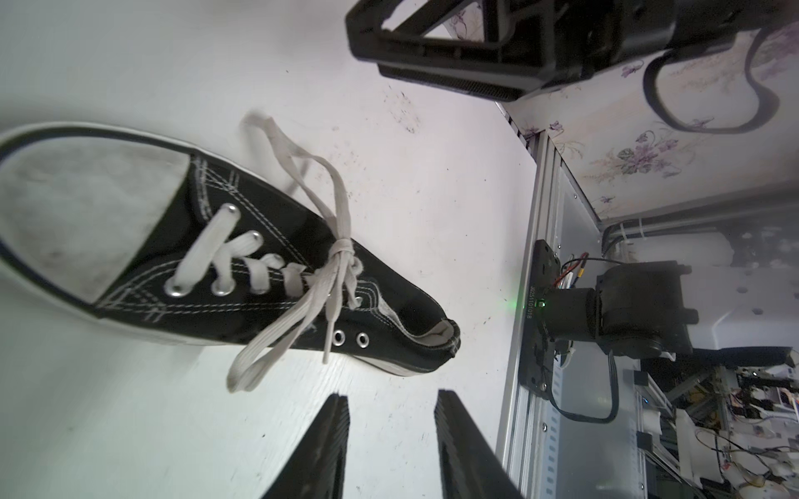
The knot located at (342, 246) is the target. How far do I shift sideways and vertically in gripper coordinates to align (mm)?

Left by 27 mm; up by 21 mm.

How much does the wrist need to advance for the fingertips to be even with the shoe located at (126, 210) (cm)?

Around 4.1 cm.

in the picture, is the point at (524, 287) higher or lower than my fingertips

Higher.

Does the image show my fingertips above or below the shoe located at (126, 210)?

Below.

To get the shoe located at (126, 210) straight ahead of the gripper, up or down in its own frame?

Up.

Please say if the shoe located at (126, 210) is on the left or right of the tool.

Left.

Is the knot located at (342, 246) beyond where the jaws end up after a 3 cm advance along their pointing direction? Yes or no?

Yes.

